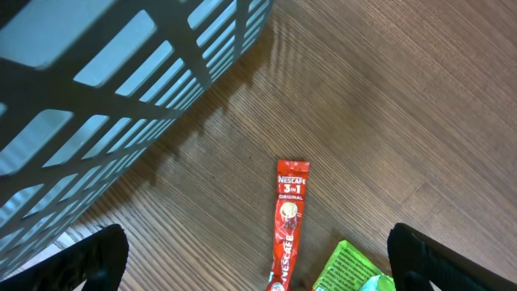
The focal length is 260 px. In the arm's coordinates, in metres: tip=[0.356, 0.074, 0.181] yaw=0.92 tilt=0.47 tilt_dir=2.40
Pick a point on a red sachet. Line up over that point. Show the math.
Red sachet: pixel (293, 170)
Where the gripper would land: (249, 178)
Error right in the picture ≈ 0.047 m
Error up in the picture ≈ 0.009 m
Picture right, in the arm's axes = (cos(yaw), sin(yaw)) = (cos(0.92), sin(0.92)) = (0.606, 0.796)
Picture up, in the arm's axes = (-sin(yaw), cos(yaw)) = (-0.796, 0.606)
Move = error right × picture right + error up × picture up = 0.047 × (0.606, 0.796) + 0.009 × (-0.796, 0.606) = (0.021, 0.043) m
Target = tip + move = (0.356, 0.074) + (0.021, 0.043) = (0.377, 0.117) m
Distance to move = √(0.021² + 0.043²) = 0.048 m
Already lined up (within 0.02 m)? 0.048 ≥ 0.02, so no
